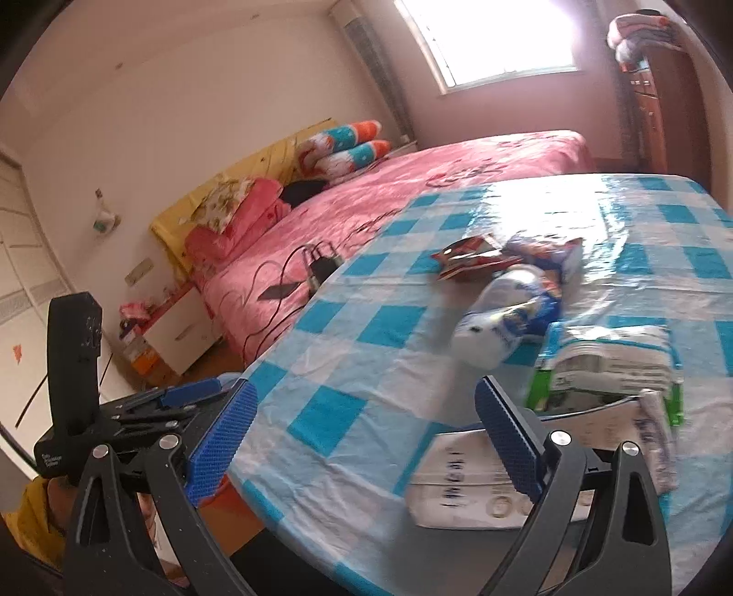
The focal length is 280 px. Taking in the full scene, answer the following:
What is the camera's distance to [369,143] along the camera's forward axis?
6.729 feet

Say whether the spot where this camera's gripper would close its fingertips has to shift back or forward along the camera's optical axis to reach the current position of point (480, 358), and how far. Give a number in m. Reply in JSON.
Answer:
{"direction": "forward", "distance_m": 0.045}

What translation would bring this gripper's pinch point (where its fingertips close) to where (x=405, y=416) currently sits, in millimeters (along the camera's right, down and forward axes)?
(24, 43, 58)

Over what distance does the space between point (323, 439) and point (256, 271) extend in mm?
979

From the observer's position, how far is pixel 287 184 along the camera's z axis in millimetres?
2141

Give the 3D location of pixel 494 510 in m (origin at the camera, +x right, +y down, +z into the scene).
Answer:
(0.056, 0.093, 0.093)

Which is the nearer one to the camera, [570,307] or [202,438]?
[202,438]

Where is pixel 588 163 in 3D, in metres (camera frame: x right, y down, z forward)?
(1.102, -0.702, 0.968)

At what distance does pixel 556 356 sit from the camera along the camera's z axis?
0.142 meters

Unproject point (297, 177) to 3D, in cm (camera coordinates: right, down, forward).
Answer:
(-61.2, -107.3, 218.1)

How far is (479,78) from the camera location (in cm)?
184.0

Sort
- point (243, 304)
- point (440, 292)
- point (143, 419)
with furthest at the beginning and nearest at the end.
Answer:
1. point (243, 304)
2. point (440, 292)
3. point (143, 419)

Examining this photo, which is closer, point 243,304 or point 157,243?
point 243,304

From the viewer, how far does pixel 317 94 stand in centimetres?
220.2

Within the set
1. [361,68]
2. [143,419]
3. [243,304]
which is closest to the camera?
[143,419]

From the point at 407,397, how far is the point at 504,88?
274.8cm

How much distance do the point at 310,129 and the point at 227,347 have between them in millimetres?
2025

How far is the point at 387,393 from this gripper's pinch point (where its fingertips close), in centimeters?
8.8

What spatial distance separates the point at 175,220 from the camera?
1653 mm

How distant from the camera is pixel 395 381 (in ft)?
0.712

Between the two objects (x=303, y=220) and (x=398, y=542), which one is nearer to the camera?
(x=398, y=542)

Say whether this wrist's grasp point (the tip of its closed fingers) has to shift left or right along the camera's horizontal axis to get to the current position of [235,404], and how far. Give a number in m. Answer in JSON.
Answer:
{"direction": "left", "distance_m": 0.050}

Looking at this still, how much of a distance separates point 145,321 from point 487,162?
221.5cm

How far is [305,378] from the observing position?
0.872 ft

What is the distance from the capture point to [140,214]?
1.508 metres

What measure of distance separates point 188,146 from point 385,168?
5.180 feet

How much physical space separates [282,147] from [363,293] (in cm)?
232.0
